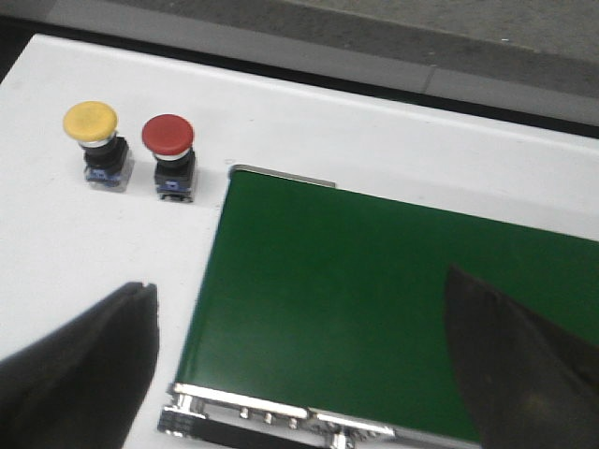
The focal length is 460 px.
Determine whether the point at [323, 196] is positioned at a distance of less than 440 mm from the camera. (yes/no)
Yes.

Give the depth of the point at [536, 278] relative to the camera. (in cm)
Looks like 32.1 cm.

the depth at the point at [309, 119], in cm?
Roughly 46.4 cm from the viewpoint.

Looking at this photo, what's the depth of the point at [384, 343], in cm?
Approximately 28.7 cm.

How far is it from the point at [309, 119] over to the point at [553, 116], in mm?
260 mm or so.

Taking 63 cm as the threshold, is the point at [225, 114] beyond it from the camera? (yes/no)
No.

